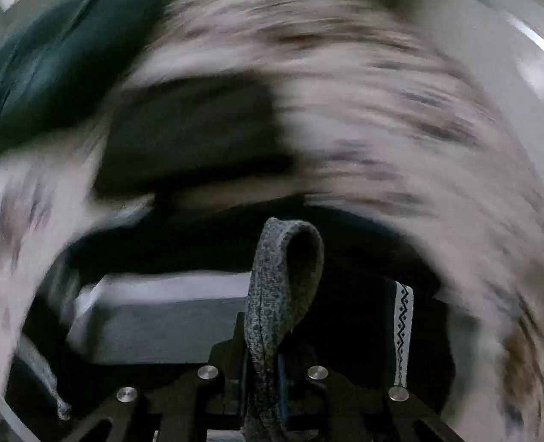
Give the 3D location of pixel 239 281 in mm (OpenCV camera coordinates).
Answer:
(-29, 53, 223)

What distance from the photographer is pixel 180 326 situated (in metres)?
0.20

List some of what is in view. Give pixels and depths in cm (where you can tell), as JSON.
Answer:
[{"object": "dark folded garment", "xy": [195, 133], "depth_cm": 28.1}, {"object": "teal cloth", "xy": [28, 74]}]

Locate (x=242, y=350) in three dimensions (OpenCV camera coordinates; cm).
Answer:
(-1.1, 5.0, 9.2)

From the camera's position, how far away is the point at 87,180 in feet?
0.94

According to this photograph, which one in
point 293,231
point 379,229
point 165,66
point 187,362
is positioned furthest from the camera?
point 165,66

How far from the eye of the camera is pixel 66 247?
234 mm

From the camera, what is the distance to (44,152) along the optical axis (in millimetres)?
318

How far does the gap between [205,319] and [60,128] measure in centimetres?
44.4

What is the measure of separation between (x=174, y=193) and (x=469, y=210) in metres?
0.37

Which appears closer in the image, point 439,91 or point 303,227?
point 303,227

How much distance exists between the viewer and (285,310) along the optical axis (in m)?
0.10

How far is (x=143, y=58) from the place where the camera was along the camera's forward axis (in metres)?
0.40

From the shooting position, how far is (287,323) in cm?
9.8

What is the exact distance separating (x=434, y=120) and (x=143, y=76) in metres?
0.49

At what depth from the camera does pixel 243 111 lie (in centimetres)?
30.2

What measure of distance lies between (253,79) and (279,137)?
0.13 meters

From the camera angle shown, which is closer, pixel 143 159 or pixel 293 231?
pixel 293 231
